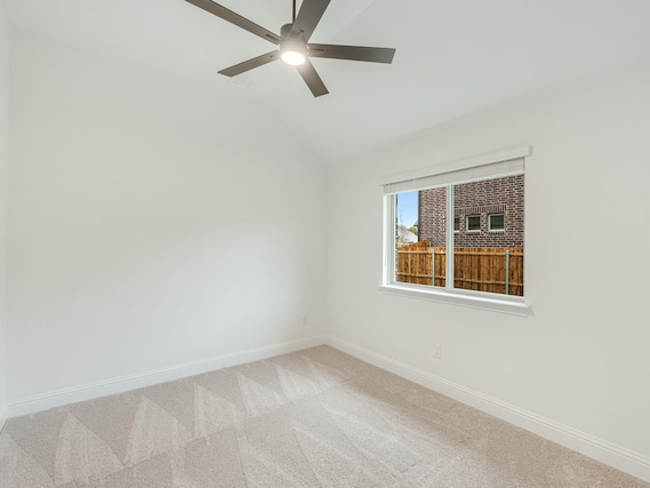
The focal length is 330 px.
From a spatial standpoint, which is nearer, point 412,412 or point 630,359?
point 630,359

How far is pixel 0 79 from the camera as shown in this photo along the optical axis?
235 centimetres

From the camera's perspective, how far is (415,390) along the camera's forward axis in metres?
2.94

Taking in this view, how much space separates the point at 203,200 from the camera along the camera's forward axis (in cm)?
343

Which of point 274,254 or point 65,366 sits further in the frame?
point 274,254

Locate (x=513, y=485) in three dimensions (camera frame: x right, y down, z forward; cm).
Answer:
(105, 134, 178)

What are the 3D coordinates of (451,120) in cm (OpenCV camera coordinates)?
(109, -106, 276)

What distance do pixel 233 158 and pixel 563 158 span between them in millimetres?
3006

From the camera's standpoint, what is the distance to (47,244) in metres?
2.71

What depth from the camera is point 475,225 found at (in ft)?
9.37

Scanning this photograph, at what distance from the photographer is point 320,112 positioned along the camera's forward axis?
349cm

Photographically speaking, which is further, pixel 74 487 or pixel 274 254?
pixel 274 254

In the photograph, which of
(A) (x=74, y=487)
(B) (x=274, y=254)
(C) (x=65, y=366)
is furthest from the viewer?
(B) (x=274, y=254)

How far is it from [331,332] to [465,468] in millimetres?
2443

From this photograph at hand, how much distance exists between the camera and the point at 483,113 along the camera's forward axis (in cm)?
256

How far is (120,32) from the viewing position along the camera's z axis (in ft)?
8.62

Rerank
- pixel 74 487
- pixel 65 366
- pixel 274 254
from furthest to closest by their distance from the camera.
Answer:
pixel 274 254 > pixel 65 366 > pixel 74 487

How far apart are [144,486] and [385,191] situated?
3.01m

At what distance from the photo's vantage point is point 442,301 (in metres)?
2.89

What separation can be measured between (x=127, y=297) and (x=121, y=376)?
70cm

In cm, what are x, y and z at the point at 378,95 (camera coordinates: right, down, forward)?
(48, -132, 290)

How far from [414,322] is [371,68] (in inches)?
91.1

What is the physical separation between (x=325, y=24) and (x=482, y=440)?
310 centimetres
